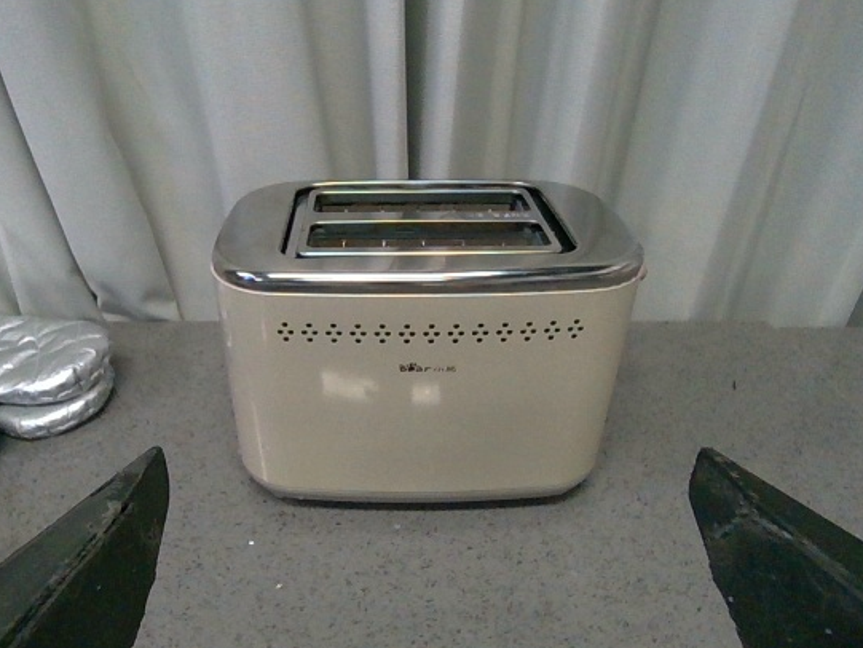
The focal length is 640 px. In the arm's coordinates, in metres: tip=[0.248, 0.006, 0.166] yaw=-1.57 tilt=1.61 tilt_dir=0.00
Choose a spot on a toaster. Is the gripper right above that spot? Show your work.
Toaster: pixel (428, 347)
Where the gripper would land: below the picture
Gap right in the picture ≈ 0.024 m
Gap up in the picture ≈ 0.228 m
Picture right, in the arm's axes = (cos(yaw), sin(yaw)) = (cos(-1.57), sin(-1.57)) = (0.001, -1.000)
Picture up, in the arm's axes = (-sin(yaw), cos(yaw)) = (1.000, 0.001)
Move = gap right · picture right + gap up · picture up = 0.024 · (0.001, -1.000) + 0.228 · (1.000, 0.001) = (0.228, -0.024) m
New position = tip + move = (0.248, 0.006) + (0.228, -0.024) = (0.476, -0.018) m
Distance to move = √(0.228² + (-0.024)²) = 0.229 m
Lined up (within 0.02 m)? 0.229 ≥ 0.02, so no
